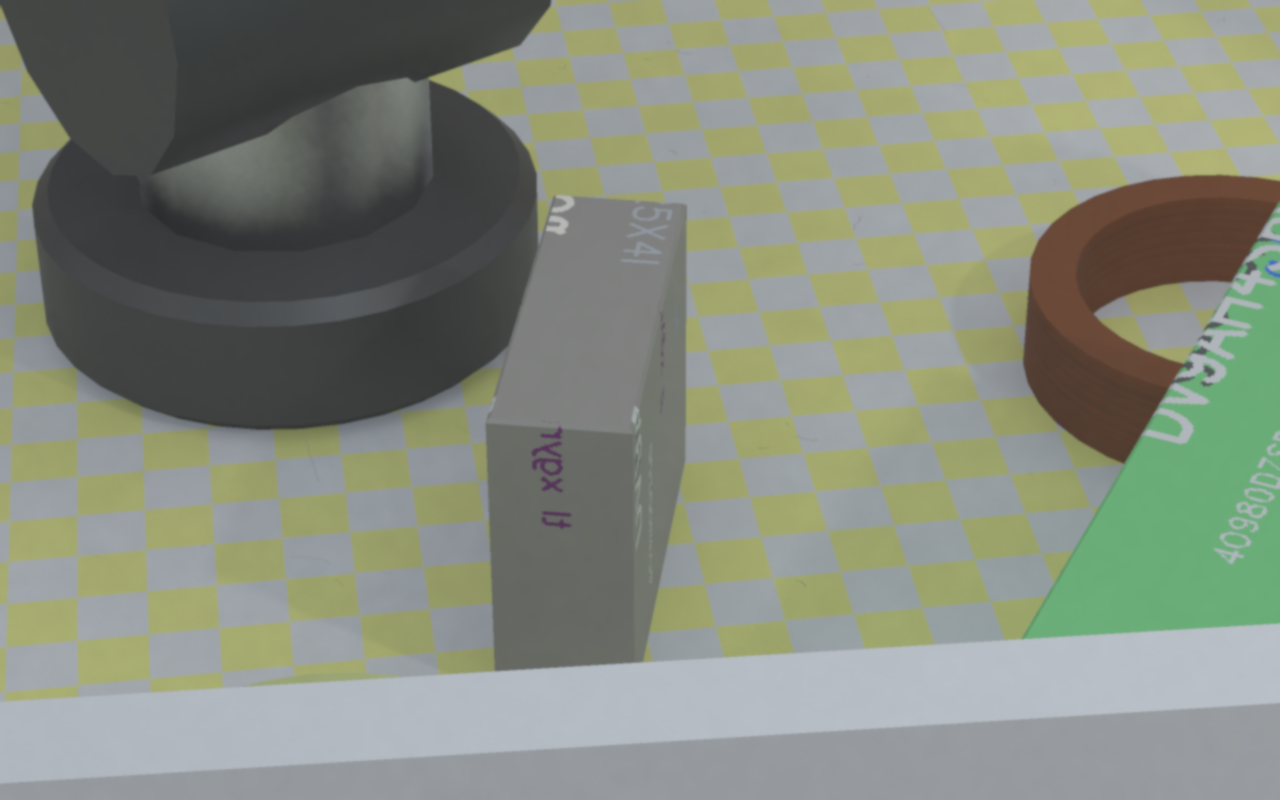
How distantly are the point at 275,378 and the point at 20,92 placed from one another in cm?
18.4

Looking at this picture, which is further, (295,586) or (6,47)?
(6,47)

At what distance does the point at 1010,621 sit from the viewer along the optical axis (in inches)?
27.50

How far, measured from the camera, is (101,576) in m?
0.713

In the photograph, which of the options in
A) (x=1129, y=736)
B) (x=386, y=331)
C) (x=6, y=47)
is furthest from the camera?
(x=6, y=47)

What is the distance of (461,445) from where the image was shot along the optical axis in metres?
0.752

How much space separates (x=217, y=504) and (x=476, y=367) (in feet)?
0.240

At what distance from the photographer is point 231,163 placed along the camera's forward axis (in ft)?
2.435

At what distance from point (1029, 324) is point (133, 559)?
21.3 centimetres

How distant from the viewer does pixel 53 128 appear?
34.33 inches

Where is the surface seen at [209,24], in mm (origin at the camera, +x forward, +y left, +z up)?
(693, 91, 79)

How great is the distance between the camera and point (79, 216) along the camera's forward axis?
2.520ft

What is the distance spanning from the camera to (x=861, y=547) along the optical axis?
72.0cm

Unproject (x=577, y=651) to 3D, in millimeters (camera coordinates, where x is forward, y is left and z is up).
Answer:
(670, 13, -51)

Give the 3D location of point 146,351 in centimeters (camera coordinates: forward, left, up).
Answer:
(74.9, 11.2, 1.1)

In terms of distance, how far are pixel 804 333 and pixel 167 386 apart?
0.153m

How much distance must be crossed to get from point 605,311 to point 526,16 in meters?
0.108

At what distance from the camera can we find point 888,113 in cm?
87.7

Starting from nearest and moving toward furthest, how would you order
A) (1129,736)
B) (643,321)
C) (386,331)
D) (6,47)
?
(1129,736) < (643,321) < (386,331) < (6,47)

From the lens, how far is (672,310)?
0.694 metres

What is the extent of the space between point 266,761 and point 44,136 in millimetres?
565

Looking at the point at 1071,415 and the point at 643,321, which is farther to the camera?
the point at 1071,415

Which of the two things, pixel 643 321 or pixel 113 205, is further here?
pixel 113 205
